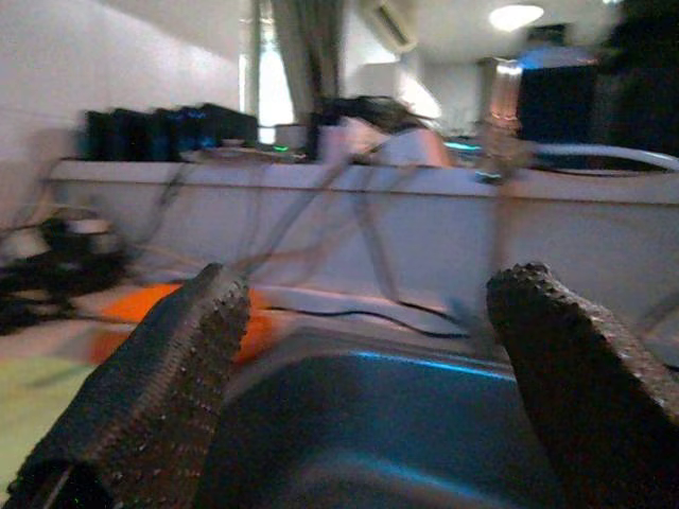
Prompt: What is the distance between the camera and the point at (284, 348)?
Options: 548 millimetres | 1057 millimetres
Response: 548 millimetres

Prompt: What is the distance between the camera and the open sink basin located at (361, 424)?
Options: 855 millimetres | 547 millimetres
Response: 547 millimetres

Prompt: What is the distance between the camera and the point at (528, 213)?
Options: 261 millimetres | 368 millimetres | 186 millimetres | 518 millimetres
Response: 518 millimetres

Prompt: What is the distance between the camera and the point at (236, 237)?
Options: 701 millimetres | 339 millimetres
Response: 701 millimetres

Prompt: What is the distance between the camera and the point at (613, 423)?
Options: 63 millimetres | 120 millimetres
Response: 63 millimetres

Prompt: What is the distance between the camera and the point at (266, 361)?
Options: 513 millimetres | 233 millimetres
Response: 513 millimetres

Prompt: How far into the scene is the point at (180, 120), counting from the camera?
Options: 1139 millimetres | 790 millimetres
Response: 790 millimetres

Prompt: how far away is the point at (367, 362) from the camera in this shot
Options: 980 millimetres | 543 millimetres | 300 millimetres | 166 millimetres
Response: 543 millimetres

